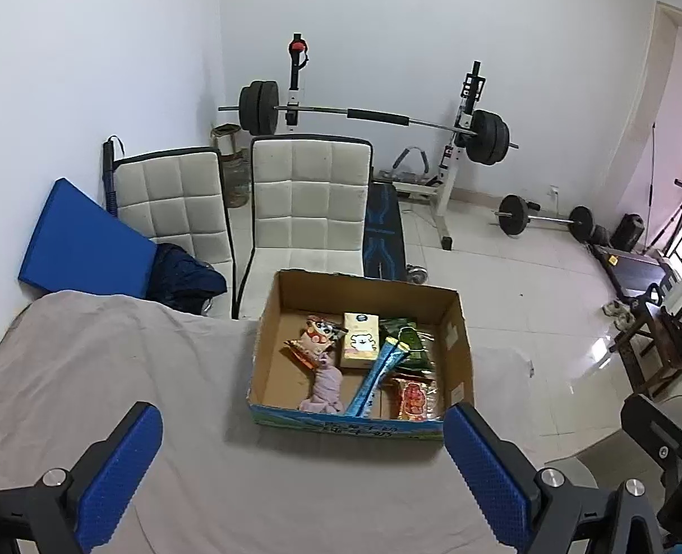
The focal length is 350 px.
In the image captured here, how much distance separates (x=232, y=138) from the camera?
1.806 metres

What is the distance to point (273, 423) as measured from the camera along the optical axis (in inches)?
18.40

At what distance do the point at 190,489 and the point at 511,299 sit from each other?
6.095ft

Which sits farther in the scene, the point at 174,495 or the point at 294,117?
the point at 294,117

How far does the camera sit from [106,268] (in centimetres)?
79.2

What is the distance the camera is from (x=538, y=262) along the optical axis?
2116 millimetres

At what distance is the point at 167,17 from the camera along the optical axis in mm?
1015

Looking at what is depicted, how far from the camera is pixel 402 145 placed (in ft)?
6.987

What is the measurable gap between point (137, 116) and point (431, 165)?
1.806m

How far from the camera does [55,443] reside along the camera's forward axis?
1.232 feet

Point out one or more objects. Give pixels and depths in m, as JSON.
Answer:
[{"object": "yellow tissue pack", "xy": [359, 349], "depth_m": 0.563}, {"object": "grey cloth", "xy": [130, 371], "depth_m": 0.503}, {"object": "green packet", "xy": [418, 359], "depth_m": 0.556}, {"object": "blue mat", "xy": [86, 241], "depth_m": 0.724}, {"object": "cartoon snack packet", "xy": [316, 340], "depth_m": 0.561}, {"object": "red packet", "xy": [414, 399], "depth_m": 0.524}]

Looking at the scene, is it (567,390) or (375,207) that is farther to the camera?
(375,207)

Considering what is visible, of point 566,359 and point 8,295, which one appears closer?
point 8,295

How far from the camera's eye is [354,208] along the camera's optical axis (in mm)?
1152

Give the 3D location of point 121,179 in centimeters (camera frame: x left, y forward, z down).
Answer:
(66.8, 89.2, -31.9)

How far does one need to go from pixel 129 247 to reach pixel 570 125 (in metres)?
2.740

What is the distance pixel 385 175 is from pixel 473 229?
27.38 inches

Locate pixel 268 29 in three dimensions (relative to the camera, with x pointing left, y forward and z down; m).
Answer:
(0.372, 1.638, -1.477)
